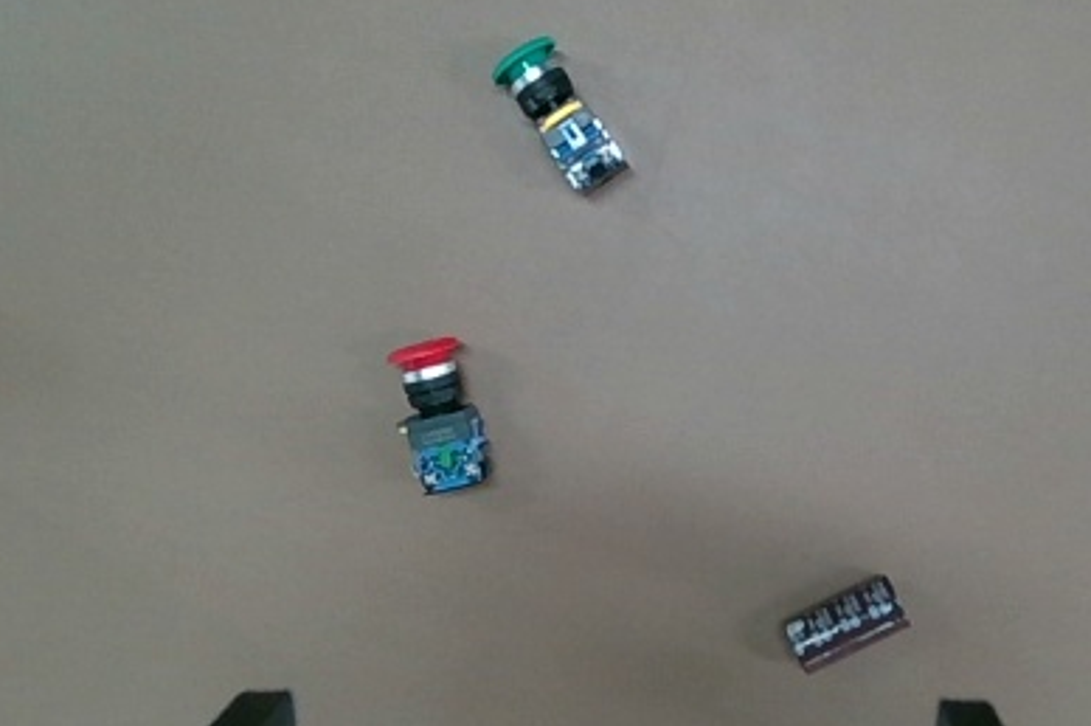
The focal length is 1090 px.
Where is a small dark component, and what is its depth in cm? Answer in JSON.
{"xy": [864, 614], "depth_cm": 56.9}
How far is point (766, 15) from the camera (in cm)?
58.2
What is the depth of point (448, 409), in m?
0.57
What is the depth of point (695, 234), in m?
0.59
